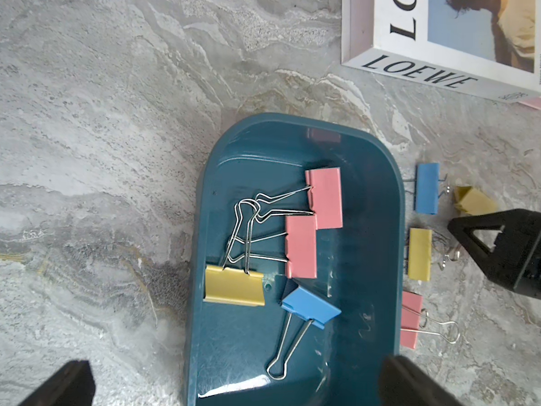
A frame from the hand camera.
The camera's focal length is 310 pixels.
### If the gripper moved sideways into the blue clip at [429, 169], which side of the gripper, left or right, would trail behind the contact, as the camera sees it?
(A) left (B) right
A

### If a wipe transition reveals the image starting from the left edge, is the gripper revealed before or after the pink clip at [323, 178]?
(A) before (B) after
A

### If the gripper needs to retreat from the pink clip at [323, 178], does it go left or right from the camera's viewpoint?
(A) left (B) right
A

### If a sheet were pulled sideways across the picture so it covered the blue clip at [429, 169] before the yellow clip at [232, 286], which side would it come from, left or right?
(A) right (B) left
A

